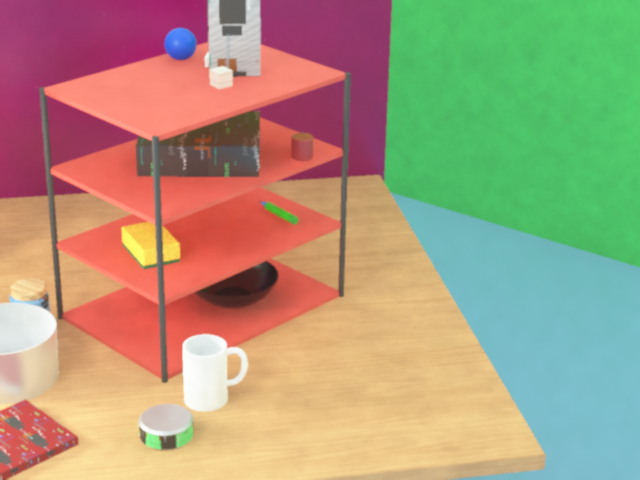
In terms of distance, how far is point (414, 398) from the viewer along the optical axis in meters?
2.19

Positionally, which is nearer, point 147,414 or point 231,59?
point 147,414

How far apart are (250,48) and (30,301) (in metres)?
0.58

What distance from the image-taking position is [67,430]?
206.2 centimetres

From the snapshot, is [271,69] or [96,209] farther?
[96,209]

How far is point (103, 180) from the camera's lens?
222.9 centimetres

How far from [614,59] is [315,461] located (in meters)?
2.29

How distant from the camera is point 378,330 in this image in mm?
2386

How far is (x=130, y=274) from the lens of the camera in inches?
88.02

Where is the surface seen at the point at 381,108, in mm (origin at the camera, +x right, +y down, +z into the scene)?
(137, -293, 2944)

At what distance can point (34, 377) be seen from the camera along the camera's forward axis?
84.83 inches

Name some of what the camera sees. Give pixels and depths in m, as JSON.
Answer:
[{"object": "ball", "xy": [180, 44], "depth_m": 2.314}, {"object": "cube", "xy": [221, 77], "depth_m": 2.215}]

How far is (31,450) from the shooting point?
2.01 meters

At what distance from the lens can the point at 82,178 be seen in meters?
2.23

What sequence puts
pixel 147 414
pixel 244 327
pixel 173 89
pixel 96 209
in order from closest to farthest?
pixel 147 414, pixel 173 89, pixel 244 327, pixel 96 209

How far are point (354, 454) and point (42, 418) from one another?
496 mm

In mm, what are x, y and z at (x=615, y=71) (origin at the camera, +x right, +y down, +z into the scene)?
(884, -504, 3958)

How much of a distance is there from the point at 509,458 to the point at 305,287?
0.61m
